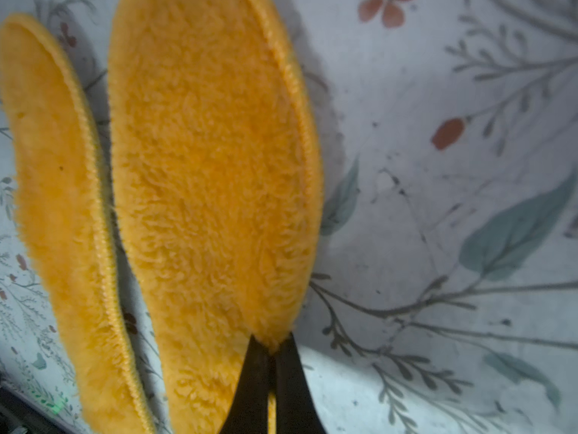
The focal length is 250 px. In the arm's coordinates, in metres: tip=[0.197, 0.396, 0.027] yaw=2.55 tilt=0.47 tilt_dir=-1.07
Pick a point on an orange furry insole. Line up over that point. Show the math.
Orange furry insole: pixel (215, 158)
Going straight down, the gripper lands at: (283, 329)
Offset right in the picture ≈ -0.023 m
Offset up in the picture ≈ 0.064 m
Picture right, in the arm's axes = (cos(yaw), sin(yaw)) = (cos(2.55), sin(2.55)) = (-0.830, 0.558)
Picture up, in the arm's axes = (-sin(yaw), cos(yaw)) = (-0.558, -0.830)
Move = offset right × picture right + offset up × picture up = -0.023 × (-0.830, 0.558) + 0.064 × (-0.558, -0.830) = (-0.017, -0.066) m
New position = tip + move = (0.197, 0.396) + (-0.017, -0.066) = (0.180, 0.330) m
Distance to move = √((-0.017)² + (-0.066)²) = 0.068 m
Already lined up (within 0.02 m)? 0.068 ≥ 0.02, so no
